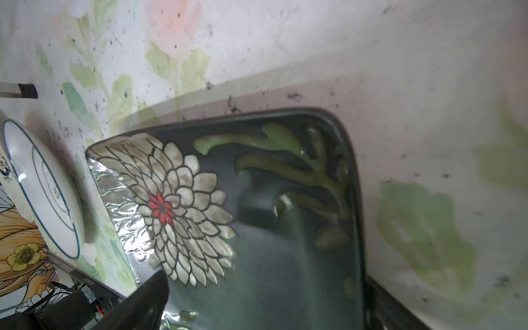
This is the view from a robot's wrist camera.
the white plate at <43, 178> lateral side - Left.
